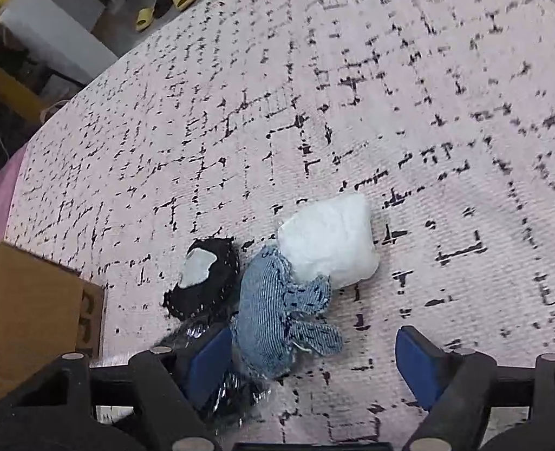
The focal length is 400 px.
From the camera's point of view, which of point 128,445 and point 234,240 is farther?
point 234,240

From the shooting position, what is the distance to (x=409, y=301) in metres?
0.174

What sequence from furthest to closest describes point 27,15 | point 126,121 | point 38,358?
point 27,15
point 126,121
point 38,358

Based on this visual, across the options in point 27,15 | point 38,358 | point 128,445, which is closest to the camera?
point 128,445

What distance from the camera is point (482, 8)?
0.726 feet

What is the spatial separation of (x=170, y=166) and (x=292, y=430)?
0.231 meters

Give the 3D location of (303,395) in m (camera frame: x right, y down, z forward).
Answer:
(0.011, 0.080, 0.178)

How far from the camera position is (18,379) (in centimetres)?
20.3

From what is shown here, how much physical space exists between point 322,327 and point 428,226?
0.070m

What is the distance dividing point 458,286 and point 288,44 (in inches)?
9.54

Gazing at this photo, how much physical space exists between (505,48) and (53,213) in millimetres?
484

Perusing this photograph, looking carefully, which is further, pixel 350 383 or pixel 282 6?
pixel 282 6

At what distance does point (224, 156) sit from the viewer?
0.293m

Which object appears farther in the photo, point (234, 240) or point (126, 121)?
point (126, 121)

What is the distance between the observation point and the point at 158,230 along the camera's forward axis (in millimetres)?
295

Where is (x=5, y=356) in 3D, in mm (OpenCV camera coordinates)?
(-173, 80, 202)

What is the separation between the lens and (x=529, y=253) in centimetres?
15.1

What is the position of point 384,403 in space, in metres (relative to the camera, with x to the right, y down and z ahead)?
(0.045, 0.078, 0.160)

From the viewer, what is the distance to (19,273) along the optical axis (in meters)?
0.230

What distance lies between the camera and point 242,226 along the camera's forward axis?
0.819ft

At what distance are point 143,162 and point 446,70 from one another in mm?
268

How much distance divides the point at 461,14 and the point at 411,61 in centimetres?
5.5

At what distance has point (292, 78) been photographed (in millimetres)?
288
